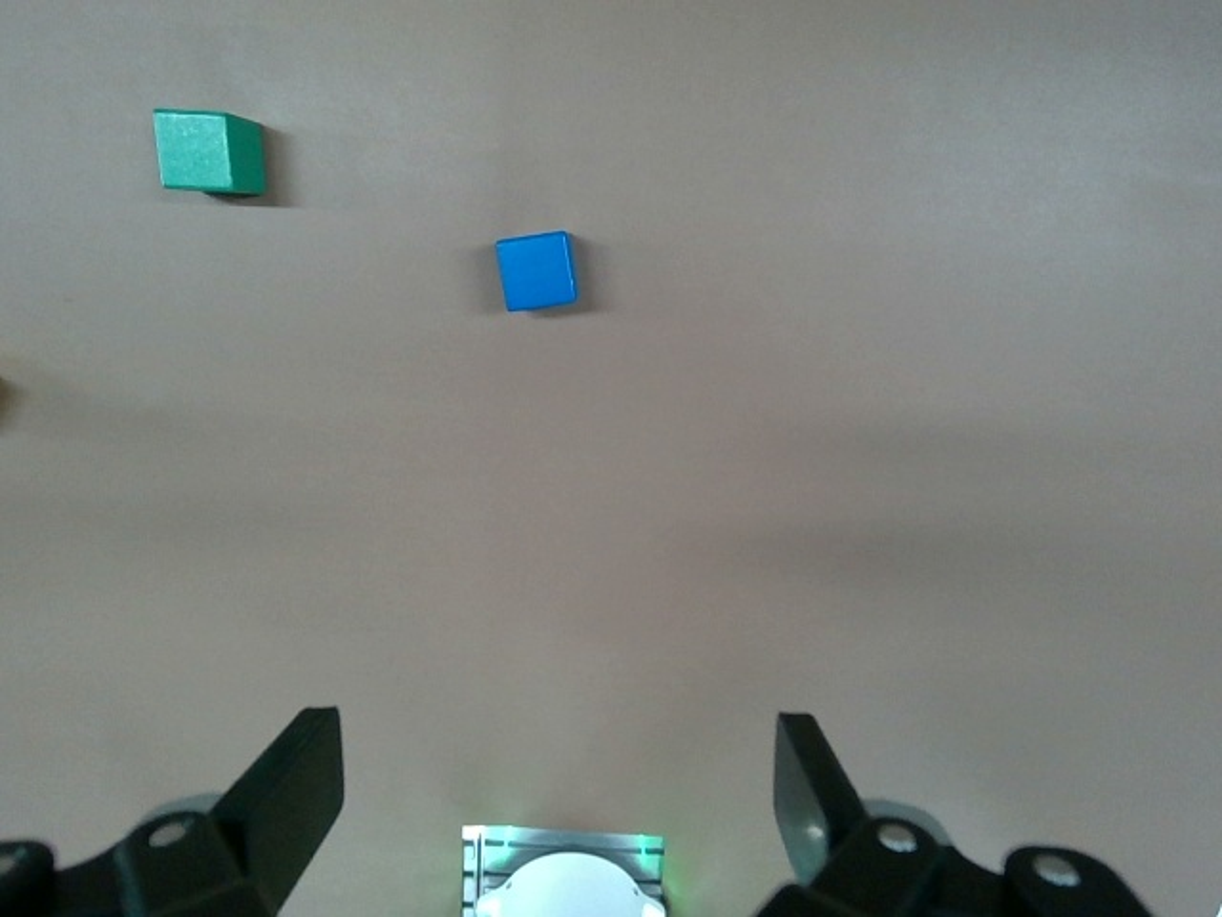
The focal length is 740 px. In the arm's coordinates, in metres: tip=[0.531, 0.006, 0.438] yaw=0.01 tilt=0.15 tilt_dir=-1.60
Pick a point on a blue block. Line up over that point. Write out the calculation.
Blue block: at (537, 262)
Going straight down, the gripper lands at: (599, 393)
Error right in the image ~ -0.040 m
Error up in the image ~ 0.100 m
Image right, in the arm's axes = (cos(yaw), sin(yaw)) = (cos(0.01), sin(0.01)) = (1.000, 0.010)
Image up, in the arm's axes = (-sin(yaw), cos(yaw)) = (-0.010, 1.000)
Move = error right * image right + error up * image up = -0.040 * (1.000, 0.010) + 0.100 * (-0.010, 1.000) = (-0.041, 0.100) m
Target = tip + move = (0.531, 0.006) + (-0.041, 0.100) = (0.490, 0.106) m
Distance to move = sqrt((-0.041)**2 + 0.100**2) = 0.108 m
Already lined up (within 0.02 m)? 0.108 >= 0.02, so no
